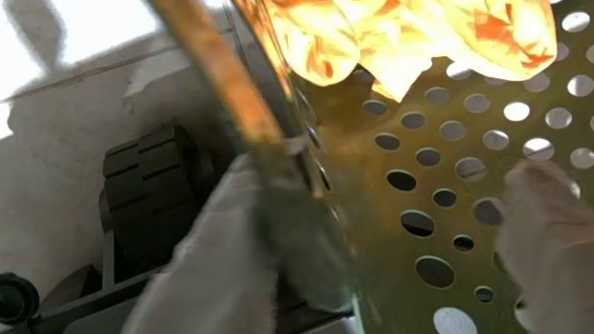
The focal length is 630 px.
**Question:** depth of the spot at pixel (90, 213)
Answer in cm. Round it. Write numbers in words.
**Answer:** fifty-four centimetres

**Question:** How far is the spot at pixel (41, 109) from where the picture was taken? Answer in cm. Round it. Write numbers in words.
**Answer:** forty-eight centimetres

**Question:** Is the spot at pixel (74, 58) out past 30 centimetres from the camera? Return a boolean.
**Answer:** true

